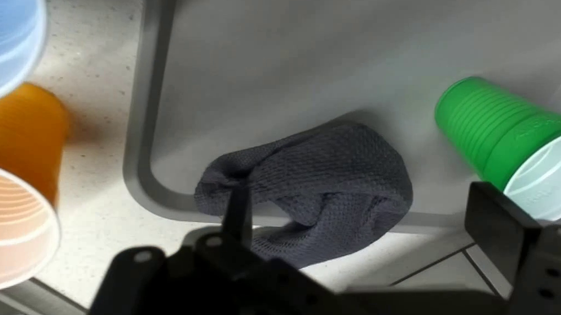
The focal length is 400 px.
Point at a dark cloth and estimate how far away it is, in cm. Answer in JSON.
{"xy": [327, 172], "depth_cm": 31.3}
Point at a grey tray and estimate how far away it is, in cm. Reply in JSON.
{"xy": [288, 45], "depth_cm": 30.9}
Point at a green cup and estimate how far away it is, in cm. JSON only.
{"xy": [548, 139], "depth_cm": 26.8}
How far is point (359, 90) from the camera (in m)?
0.347
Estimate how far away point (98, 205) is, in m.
0.353
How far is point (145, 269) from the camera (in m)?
0.101
